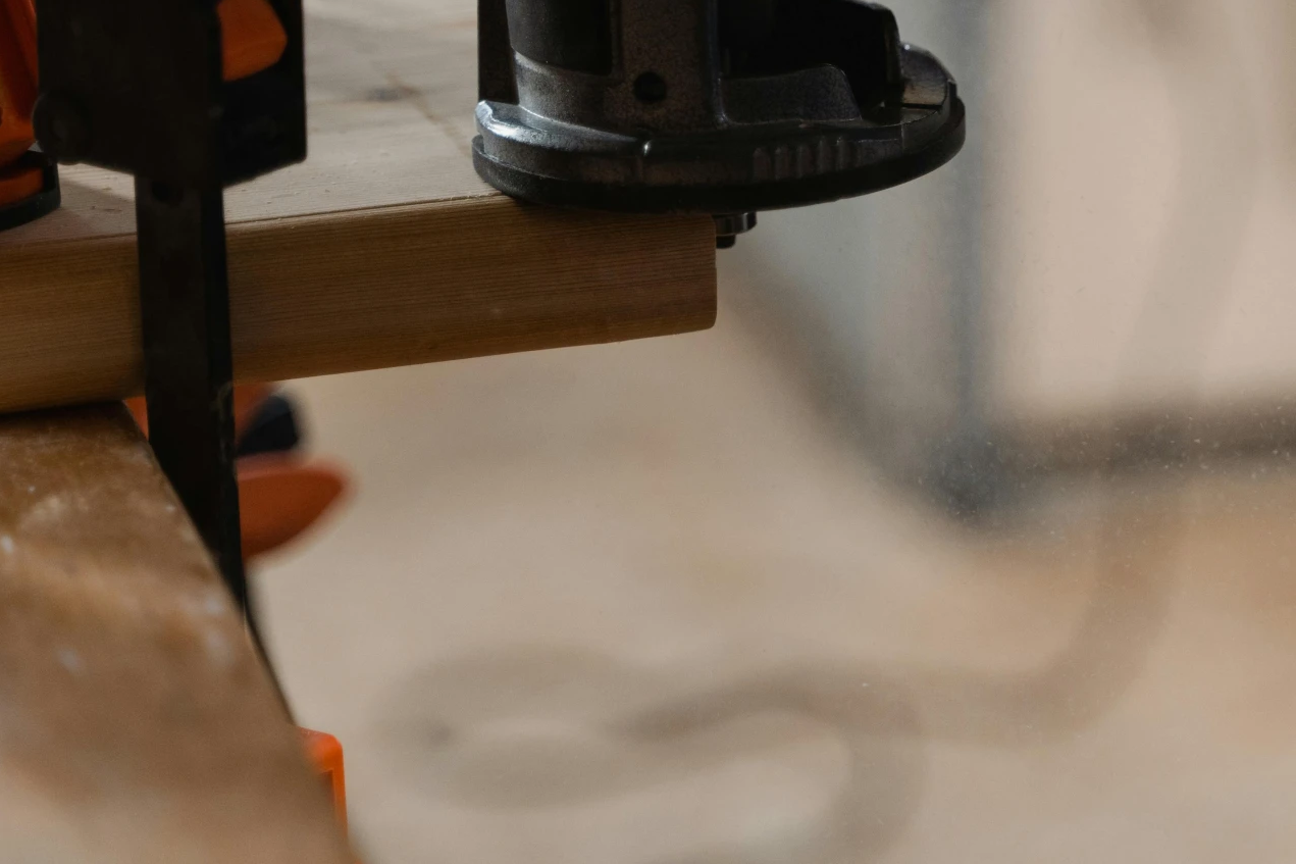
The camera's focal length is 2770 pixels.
Is the camera more than 60 cm away from the black clamp at (168, 119)? -> nope
From where this photo was taken, how far away is the surface at (702, 7), in centimetres? -> 55.2 cm
How far does the clamp bar lie from the point of view of this shot, in centimetres? -> 54.3 cm
Kindly provide the distance between the surface at (267, 304) and the clamp bar at (190, 364). Report lengths in centimetres. -> 3.2 cm
Compute the depth of the surface at (632, 112) in camera coordinates. Report lengths in centimetres. -> 55.9 cm
Can you tell how far the surface at (106, 416) is from the camera, in centimetres? -> 55.4 cm
what is distance of the surface at (267, 304) to the camera
Report lengths in centimetres. -> 57.3 cm
